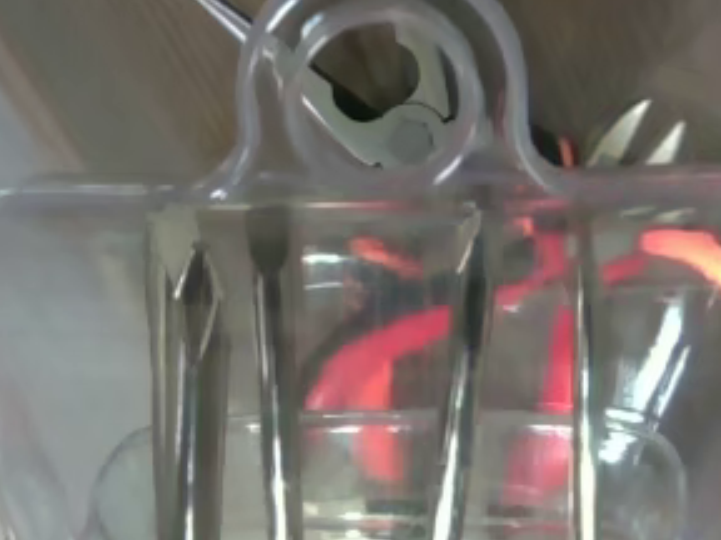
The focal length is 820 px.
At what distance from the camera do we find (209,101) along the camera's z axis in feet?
0.639

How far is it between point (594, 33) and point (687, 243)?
0.054m

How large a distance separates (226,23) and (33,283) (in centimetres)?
8.5

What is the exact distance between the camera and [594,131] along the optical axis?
18.8cm

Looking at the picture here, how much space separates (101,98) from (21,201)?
0.115 ft

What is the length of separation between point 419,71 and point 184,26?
5.5cm

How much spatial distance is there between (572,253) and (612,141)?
0.028 metres

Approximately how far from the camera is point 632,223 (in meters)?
0.192

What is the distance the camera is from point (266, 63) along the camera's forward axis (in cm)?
18.9

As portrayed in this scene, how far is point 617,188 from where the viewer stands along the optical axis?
0.190 m

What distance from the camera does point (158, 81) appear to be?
19.5 cm

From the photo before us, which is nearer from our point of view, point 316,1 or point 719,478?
point 316,1

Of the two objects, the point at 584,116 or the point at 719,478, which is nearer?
the point at 584,116

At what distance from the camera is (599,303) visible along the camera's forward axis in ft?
0.644

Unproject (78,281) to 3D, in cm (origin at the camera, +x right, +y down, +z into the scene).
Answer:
(-7.3, 0.3, 21.2)

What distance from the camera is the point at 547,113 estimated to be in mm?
188

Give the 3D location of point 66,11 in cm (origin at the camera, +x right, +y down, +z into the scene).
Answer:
(-6.8, -5.9, 19.1)

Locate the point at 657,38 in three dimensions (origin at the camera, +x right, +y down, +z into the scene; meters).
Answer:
(0.066, -0.051, 0.180)

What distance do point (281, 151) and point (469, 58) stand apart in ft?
0.158

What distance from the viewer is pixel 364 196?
0.632ft
